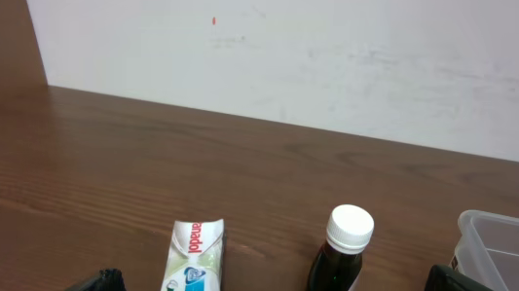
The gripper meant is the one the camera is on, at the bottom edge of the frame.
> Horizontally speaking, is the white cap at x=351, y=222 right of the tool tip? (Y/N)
Y
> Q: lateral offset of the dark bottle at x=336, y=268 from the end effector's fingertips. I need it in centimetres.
The TCP must translate sideways to align with the dark bottle at x=336, y=268, by 4.8 centimeters right.
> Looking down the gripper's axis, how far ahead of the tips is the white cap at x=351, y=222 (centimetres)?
Counting only the direction the gripper points, the white cap at x=351, y=222 is ahead of the jaw tips by 10.6 centimeters.
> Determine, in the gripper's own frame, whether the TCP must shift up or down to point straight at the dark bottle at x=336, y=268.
For pointing at the dark bottle at x=336, y=268, the required vertical shift in the gripper frame is down.
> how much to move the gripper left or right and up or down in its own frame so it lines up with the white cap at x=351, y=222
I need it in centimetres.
The alignment correction needed for the white cap at x=351, y=222 in the gripper's own frame is 5.6 centimeters right and 5.3 centimeters down.
